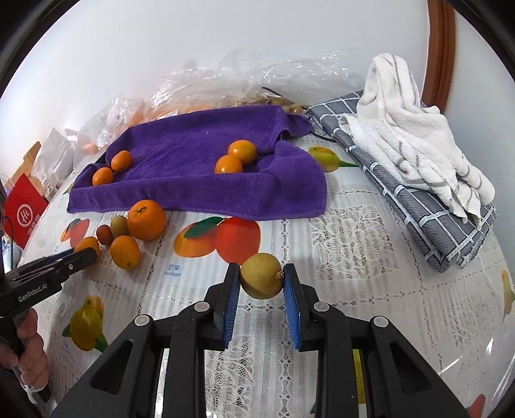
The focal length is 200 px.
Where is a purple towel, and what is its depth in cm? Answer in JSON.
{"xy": [176, 153], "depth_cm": 28.4}
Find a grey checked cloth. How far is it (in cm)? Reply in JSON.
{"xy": [430, 228], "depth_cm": 13.1}
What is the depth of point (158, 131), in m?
0.333
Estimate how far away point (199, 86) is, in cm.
33.2
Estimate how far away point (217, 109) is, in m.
0.314
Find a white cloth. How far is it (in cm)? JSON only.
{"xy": [408, 138], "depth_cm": 16.7}
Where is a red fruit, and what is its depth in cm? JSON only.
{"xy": [238, 237], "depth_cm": 17.9}
